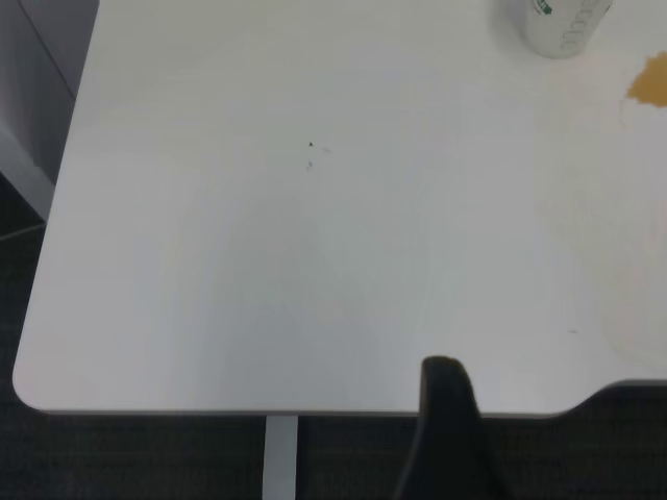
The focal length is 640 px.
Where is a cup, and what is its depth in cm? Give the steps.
Location: (557, 26)
Endpoints: (524, 29), (595, 29)
Size in pixels = 595 − 524 = 71 px
Physical size ≈ 6.3 cm
Distance = focal length × physical size ÷ size in pixels = 640 × 6.3 ÷ 71 = 56.8 cm
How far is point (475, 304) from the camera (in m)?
0.503
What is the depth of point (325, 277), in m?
0.517
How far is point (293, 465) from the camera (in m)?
1.221
